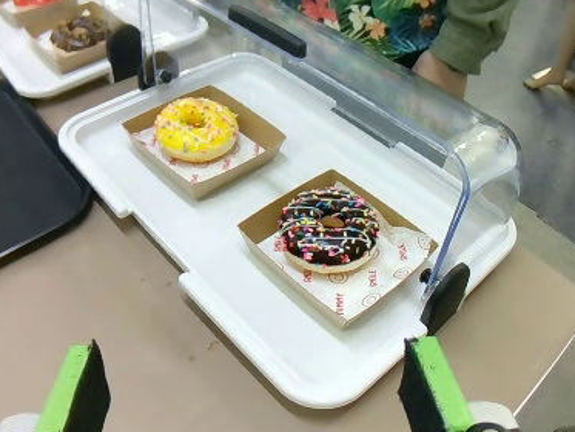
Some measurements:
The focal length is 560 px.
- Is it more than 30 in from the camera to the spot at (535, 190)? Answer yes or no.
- Yes
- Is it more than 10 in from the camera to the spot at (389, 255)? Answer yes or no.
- Yes
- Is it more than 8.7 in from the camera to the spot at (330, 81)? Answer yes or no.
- Yes
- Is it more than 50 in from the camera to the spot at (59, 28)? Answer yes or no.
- No
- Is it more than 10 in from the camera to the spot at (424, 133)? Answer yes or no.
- Yes
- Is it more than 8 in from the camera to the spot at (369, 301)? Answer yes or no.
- Yes
